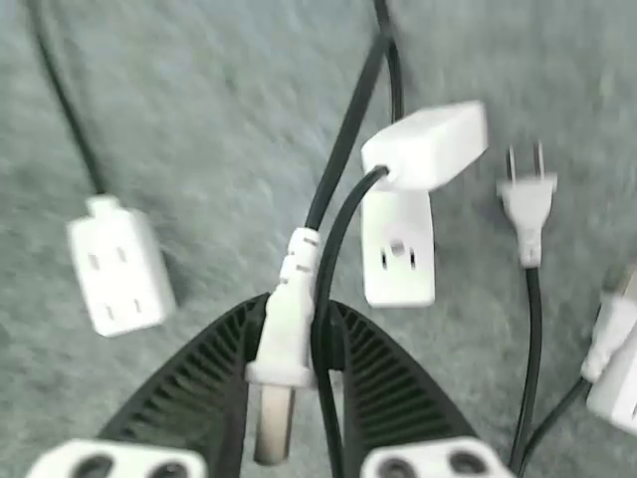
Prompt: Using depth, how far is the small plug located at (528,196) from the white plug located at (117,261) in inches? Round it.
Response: That's roughly 7 inches.

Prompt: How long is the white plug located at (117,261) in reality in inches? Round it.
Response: It's 2 inches long.

